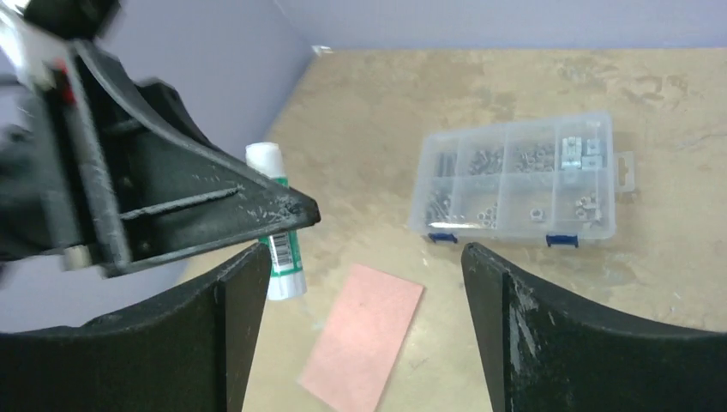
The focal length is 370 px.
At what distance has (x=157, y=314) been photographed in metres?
0.07

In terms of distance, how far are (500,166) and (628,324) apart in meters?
0.36

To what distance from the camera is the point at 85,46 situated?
15.6 cm

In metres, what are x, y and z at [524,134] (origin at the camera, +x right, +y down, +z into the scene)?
(0.172, -0.086, 0.415)

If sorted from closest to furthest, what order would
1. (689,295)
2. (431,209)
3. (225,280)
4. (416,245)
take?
(225,280)
(689,295)
(431,209)
(416,245)

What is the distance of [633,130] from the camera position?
1.269 feet

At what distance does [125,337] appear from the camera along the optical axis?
2.37 inches

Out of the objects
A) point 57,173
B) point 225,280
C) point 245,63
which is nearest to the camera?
point 225,280

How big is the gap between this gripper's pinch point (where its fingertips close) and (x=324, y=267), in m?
0.37

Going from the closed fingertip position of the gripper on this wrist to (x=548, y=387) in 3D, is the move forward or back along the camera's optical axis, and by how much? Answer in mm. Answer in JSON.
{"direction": "back", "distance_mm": 68}

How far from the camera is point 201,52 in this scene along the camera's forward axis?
0.64m

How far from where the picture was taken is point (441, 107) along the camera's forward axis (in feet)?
1.75

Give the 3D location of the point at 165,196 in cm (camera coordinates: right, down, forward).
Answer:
(-9.4, -0.6, 17.0)

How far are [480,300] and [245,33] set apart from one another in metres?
0.71

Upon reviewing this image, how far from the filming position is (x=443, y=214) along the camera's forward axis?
407 millimetres

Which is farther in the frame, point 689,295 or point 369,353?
point 369,353

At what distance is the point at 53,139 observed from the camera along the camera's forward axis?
154 mm

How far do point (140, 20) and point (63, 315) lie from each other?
1.561ft

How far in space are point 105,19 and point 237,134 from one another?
1.789 feet

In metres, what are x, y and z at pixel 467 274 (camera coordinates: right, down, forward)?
(0.038, 0.024, 0.144)

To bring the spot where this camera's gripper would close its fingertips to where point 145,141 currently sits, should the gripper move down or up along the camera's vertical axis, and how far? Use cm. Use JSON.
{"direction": "up", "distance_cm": 5.8}

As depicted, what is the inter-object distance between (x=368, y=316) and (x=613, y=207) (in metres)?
0.28

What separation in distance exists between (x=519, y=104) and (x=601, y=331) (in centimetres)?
46.0

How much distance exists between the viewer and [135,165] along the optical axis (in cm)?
16.9

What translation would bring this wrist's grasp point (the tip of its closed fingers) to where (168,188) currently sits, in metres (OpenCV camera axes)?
(-0.091, -0.036, 0.021)

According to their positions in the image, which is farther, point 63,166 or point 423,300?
point 423,300

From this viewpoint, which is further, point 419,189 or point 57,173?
point 419,189
